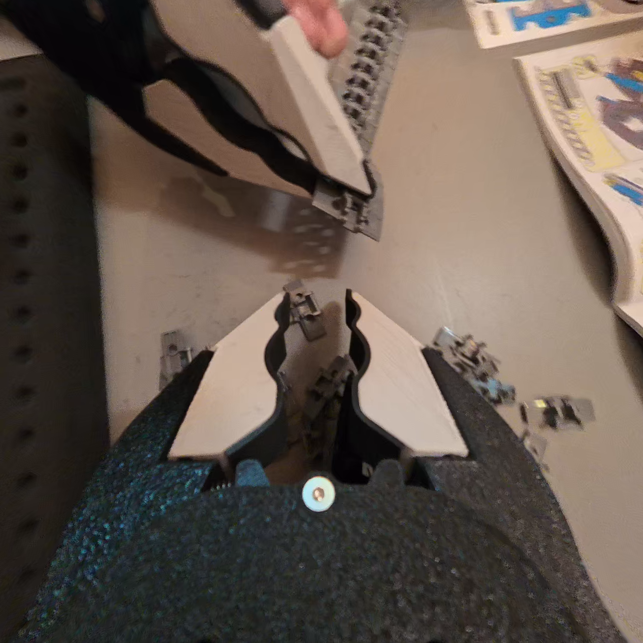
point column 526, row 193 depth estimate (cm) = 18
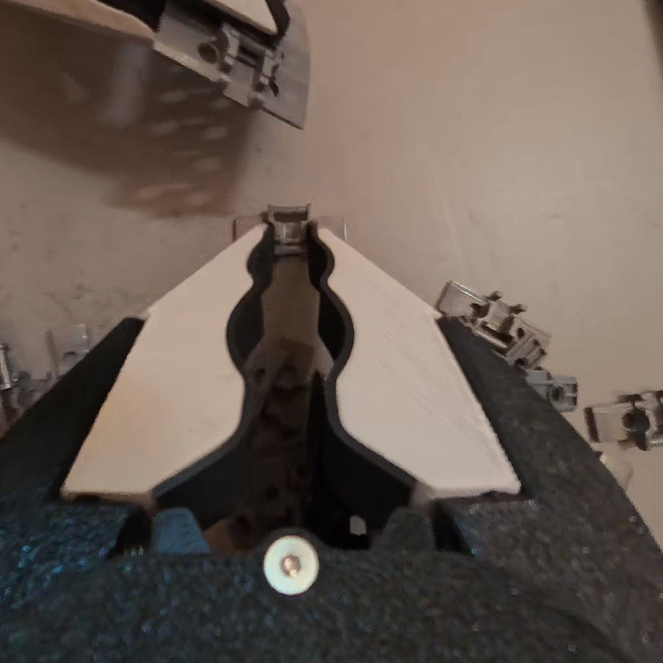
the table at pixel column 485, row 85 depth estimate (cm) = 16
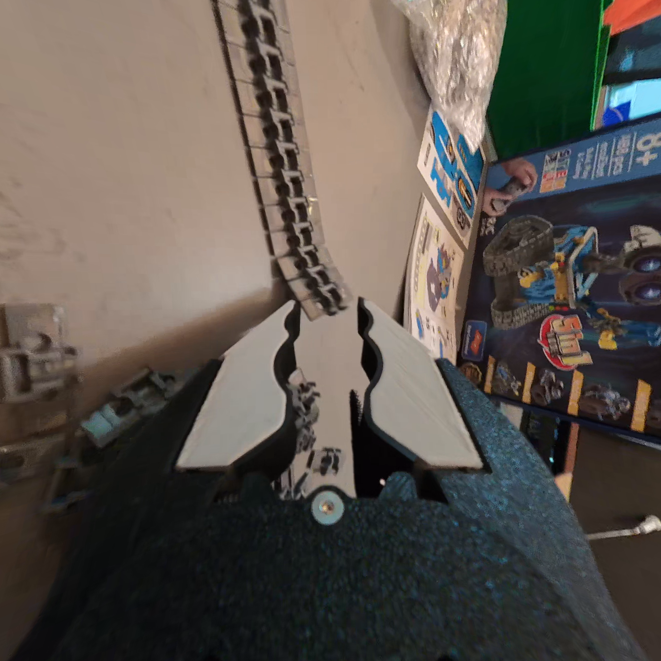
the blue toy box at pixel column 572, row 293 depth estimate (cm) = 31
